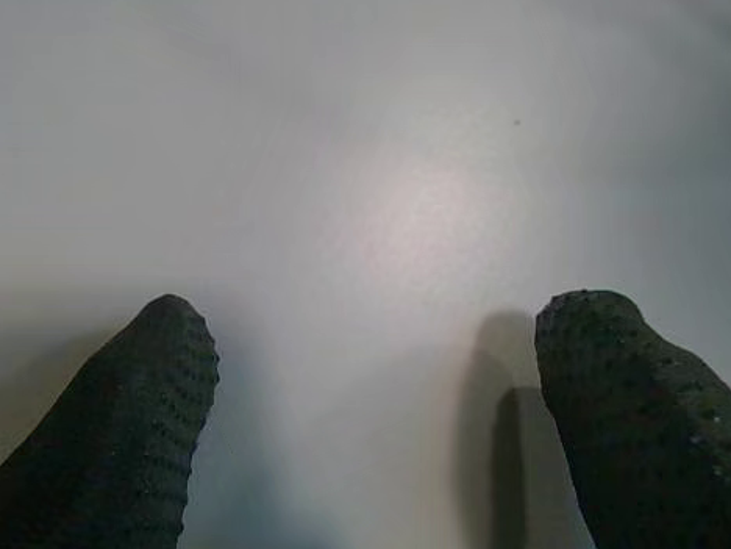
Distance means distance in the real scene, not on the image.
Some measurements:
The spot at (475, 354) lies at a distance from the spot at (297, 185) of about 47 millimeters.
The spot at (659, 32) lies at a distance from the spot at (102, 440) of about 183 millimeters.
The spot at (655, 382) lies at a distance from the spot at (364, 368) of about 49 millimeters.
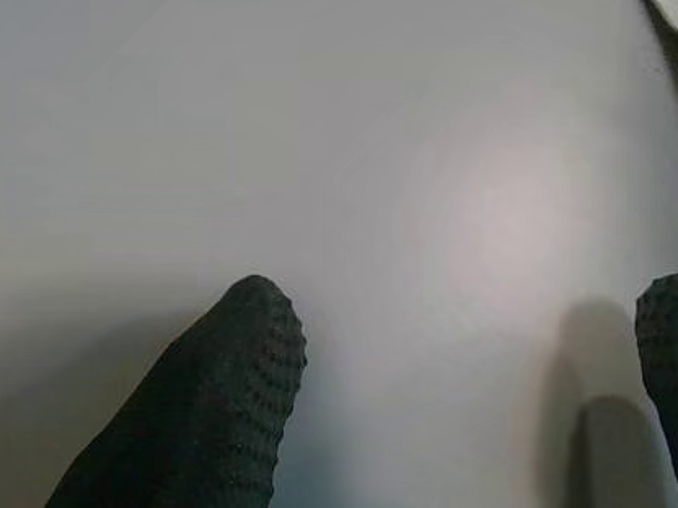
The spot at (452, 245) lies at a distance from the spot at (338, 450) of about 42 millimeters.
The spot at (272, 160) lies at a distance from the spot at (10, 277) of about 47 millimeters.
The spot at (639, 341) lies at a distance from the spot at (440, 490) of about 36 millimeters.
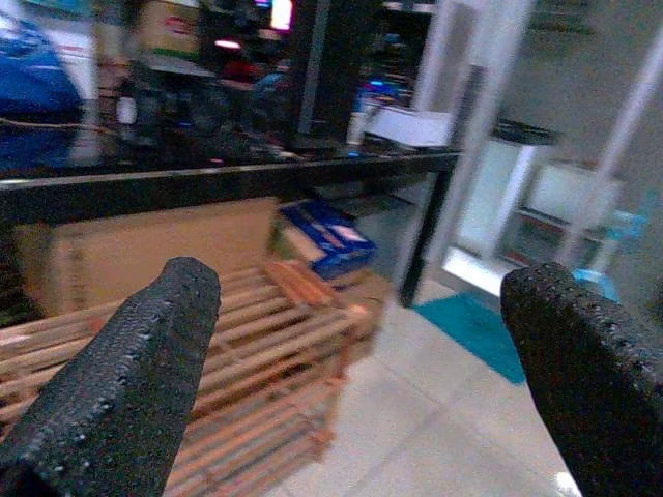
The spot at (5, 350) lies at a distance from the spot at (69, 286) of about 138 millimeters.
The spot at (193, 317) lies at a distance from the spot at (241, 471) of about 1011 millimeters.
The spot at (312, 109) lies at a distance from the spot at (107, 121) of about 436 millimeters.
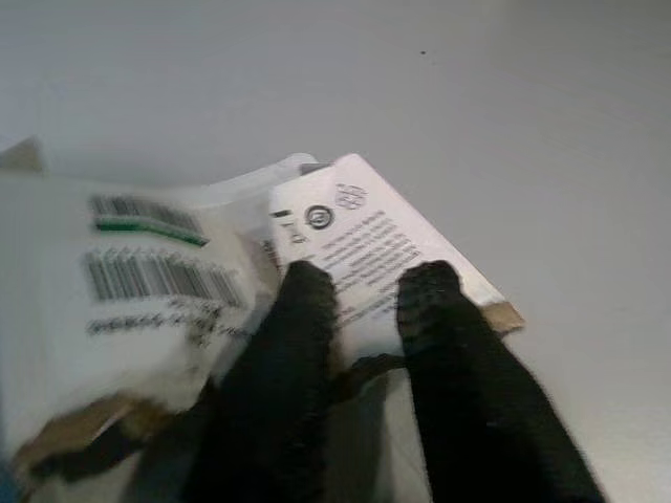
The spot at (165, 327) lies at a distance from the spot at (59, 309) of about 17 millimeters.
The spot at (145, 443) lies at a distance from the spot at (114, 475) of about 6 millimeters.
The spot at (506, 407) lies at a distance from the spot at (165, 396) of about 53 millimeters.
